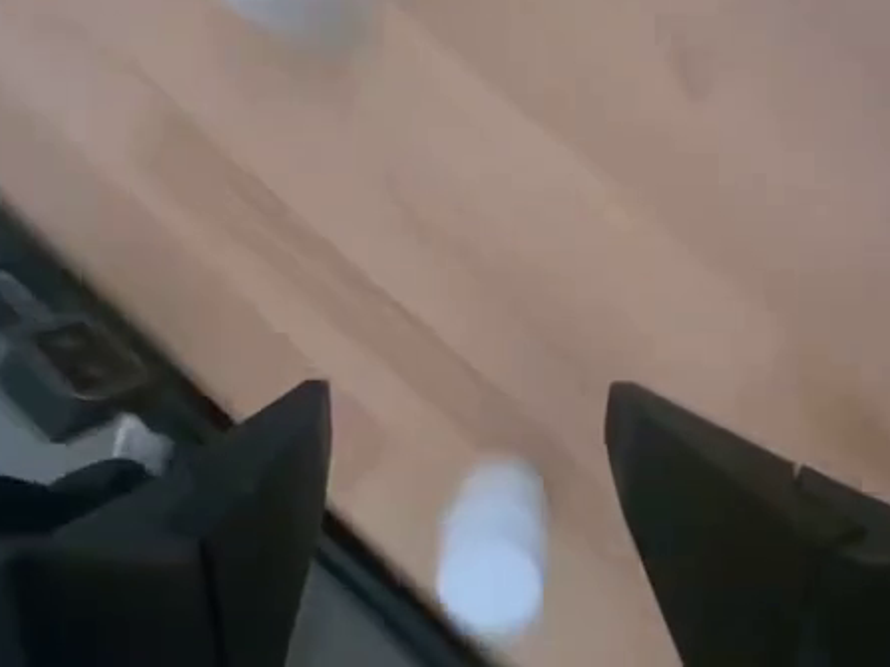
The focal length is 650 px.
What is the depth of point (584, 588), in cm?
28.4
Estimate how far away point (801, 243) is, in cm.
24.7
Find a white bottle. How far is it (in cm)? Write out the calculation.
Pixel: (492, 524)
Edge pixels: (442, 545), (547, 555)
Apparent size = sqrt((547 - 442)**2 + (555 - 545)**2) = 105 px
Real size ~ 3.5 cm
Distance from the camera = focal length * real size / apparent size = 650 * 3.5 / 105 = 21.7 cm
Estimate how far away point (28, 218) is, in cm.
31.5
